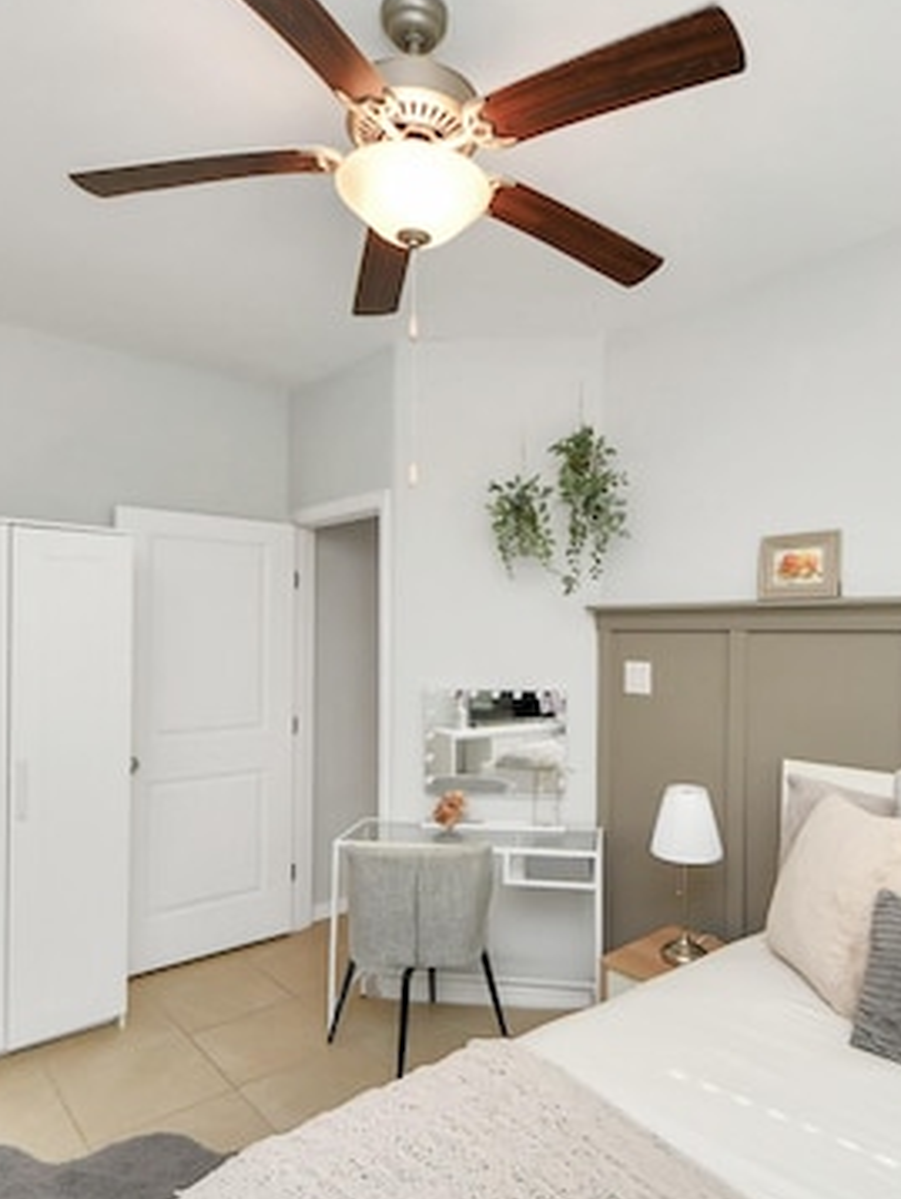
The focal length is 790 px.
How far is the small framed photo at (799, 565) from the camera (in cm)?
250.8
